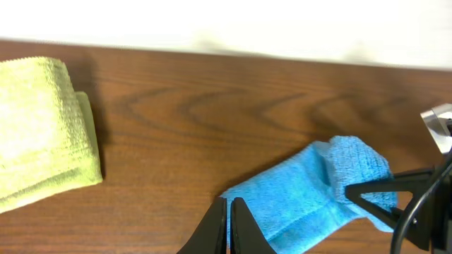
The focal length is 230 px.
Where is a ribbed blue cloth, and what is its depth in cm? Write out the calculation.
Pixel: (300, 207)
Edges: (299, 153), (320, 240)
Span in the image = √((320 - 299)² + (240 - 153)²) = 89 px
True span ≈ 11.3 cm
Distance from the camera = focal length · true span / span in the image = 230 · 11.3 / 89 = 29.2 cm
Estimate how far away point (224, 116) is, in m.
0.348
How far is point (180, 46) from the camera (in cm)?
38.2
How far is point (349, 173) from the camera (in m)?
0.253
